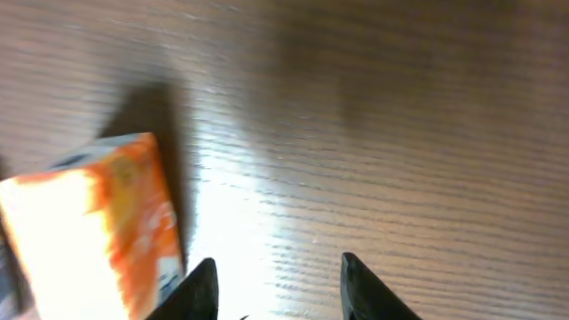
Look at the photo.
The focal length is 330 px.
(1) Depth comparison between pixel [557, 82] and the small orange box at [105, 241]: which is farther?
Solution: pixel [557, 82]
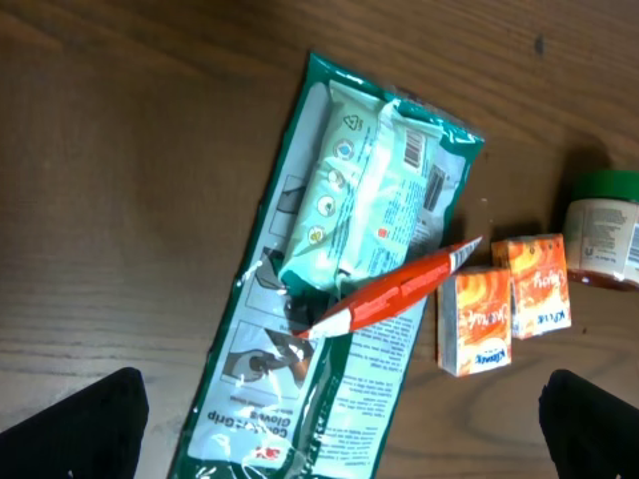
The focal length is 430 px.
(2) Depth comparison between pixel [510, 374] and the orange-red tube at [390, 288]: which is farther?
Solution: pixel [510, 374]
